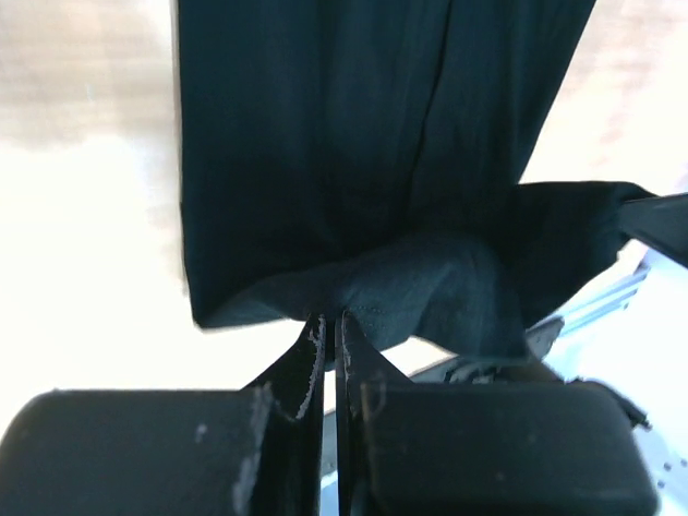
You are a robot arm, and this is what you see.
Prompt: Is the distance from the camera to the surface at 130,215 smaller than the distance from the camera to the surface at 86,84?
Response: No

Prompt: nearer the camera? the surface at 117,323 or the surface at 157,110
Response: The surface at 157,110

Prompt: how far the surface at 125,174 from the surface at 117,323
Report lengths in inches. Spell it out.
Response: Three inches

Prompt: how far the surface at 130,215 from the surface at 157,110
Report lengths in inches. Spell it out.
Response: Two inches

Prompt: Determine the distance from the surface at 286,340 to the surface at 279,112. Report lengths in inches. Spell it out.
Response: Seven inches

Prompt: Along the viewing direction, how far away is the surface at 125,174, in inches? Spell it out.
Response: Seven inches

